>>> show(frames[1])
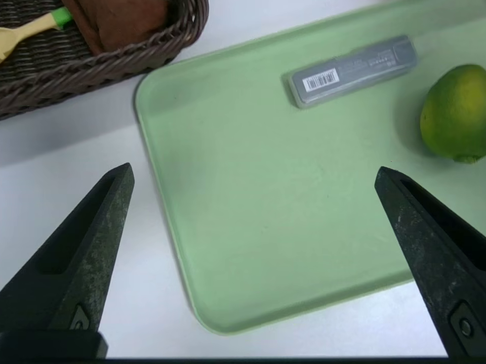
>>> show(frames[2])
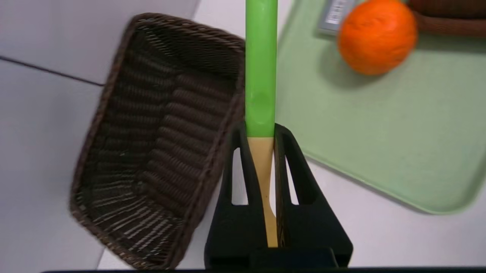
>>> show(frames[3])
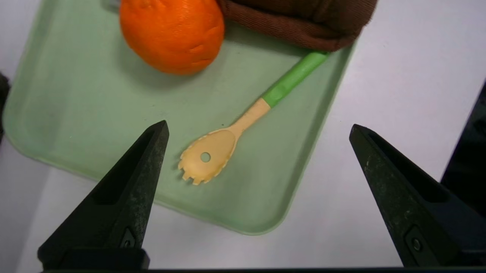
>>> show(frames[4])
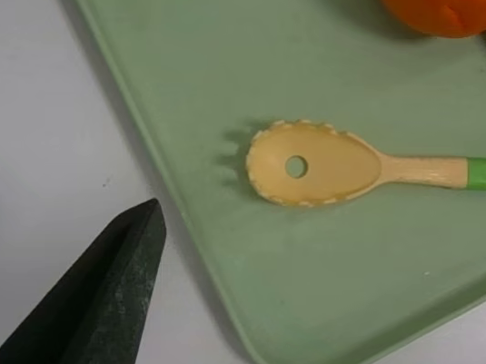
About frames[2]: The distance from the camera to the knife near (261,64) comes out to 11 centimeters.
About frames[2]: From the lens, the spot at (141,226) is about 35 centimeters away.
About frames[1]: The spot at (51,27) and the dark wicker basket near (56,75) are 12 centimeters apart.
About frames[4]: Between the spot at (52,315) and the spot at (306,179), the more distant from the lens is the spot at (306,179).
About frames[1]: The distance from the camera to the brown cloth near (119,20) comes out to 26 centimeters.
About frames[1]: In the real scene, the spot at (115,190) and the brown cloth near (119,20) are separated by 22 centimeters, point to point.
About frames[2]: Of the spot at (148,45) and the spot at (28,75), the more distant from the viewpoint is the spot at (148,45).
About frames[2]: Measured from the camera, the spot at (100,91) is 33 centimeters away.
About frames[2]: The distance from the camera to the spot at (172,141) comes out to 40 centimeters.
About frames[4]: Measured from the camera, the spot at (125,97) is 25 centimeters away.
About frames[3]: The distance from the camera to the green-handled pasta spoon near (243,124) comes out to 22 centimeters.
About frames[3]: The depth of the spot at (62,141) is 23 centimeters.
